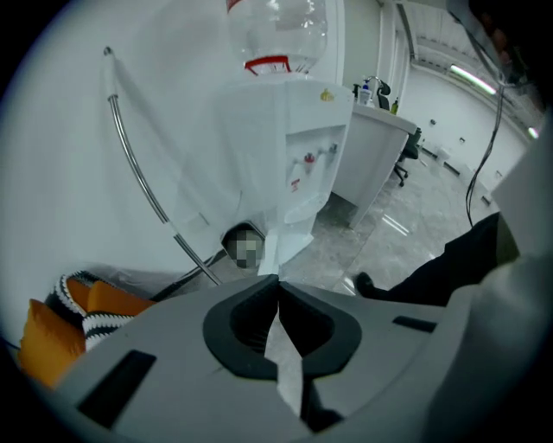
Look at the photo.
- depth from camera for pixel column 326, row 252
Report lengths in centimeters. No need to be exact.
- 86 centimeters
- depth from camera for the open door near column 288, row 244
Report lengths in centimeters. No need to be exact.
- 83 centimeters
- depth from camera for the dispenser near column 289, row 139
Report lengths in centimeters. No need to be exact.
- 26 centimeters
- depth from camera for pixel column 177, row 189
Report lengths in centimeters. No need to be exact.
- 40 centimeters
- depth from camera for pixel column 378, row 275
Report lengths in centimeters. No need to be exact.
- 72 centimeters
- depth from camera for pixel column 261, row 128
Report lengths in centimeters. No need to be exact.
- 24 centimeters
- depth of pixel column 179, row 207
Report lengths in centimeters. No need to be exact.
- 45 centimeters
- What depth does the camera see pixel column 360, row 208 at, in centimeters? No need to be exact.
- 83 centimeters
